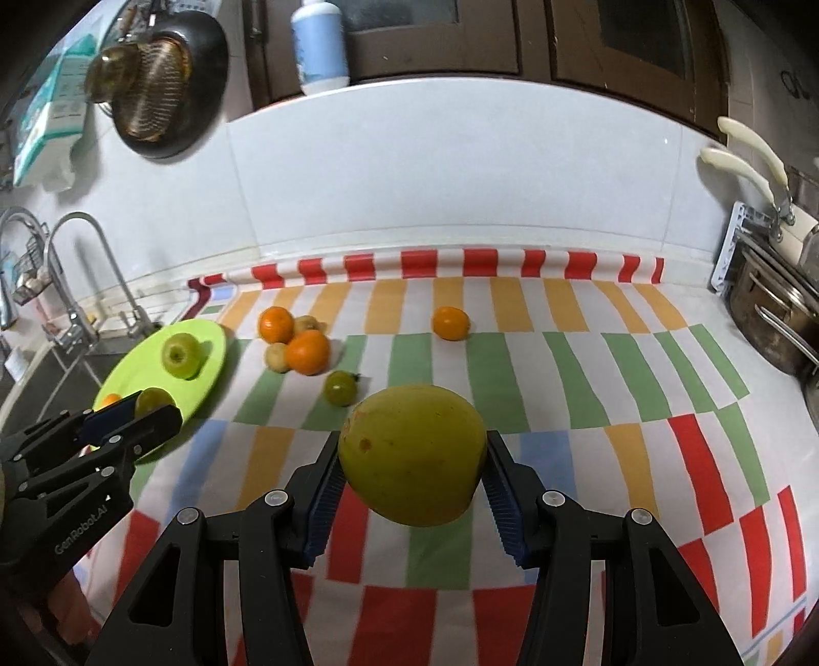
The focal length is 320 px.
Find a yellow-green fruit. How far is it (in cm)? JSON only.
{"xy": [410, 444], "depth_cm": 8.2}
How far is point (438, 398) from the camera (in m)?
0.093
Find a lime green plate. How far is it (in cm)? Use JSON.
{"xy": [143, 373], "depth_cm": 29.6}
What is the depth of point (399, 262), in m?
0.377
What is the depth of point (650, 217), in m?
0.319
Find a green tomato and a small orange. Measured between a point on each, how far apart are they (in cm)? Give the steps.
Green tomato: at (339, 384), depth ≈ 24.1 cm
Small orange: at (308, 350), depth ≈ 26.3 cm
Offset in the image plane ≈ 4.3 cm
Depth offset = 26.3 - 24.1 = 2.2 cm
Straight-line distance = sqrt(offset in the image plane^2 + depth offset^2) = sqrt(4.3^2 + 2.2^2) = 4.8 cm
